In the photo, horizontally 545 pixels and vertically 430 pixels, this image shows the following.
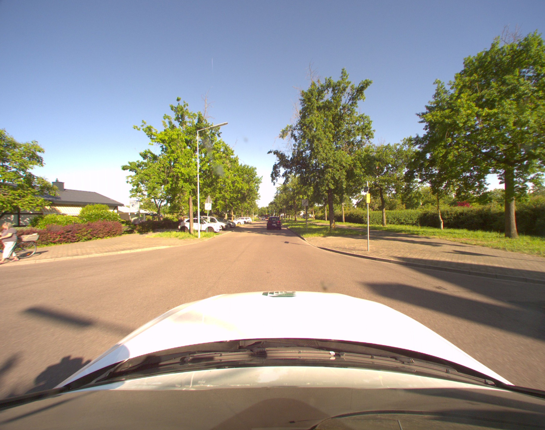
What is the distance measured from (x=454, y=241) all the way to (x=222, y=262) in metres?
11.6

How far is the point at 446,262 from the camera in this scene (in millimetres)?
6553

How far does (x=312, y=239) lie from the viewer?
1392 centimetres

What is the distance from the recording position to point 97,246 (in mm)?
11877

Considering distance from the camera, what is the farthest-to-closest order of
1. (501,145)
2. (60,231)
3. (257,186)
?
(257,186) > (60,231) > (501,145)

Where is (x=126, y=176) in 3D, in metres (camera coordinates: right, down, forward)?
(-20.16, -4.95, 27.44)

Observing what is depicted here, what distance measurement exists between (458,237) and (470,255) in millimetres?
5138

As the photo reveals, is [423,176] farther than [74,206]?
No

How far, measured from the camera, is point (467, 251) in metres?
8.10

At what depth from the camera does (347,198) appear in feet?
103

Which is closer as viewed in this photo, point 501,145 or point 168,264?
point 168,264

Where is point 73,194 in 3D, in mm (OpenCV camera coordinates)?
(-22230, -2063, 22353)

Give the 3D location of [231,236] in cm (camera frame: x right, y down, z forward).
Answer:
(-385, 195, 1765)

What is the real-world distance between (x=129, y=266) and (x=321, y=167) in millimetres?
13035

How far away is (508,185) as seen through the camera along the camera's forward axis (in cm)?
978

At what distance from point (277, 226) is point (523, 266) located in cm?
1988

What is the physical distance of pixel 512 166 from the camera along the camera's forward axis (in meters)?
10.4

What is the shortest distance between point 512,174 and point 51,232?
25457mm

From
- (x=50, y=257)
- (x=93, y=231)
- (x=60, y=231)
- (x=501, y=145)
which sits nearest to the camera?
(x=50, y=257)

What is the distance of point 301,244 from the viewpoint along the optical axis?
12.0m

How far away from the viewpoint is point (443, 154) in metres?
11.6

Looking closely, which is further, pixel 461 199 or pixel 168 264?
pixel 461 199

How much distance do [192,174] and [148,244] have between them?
17.3 ft
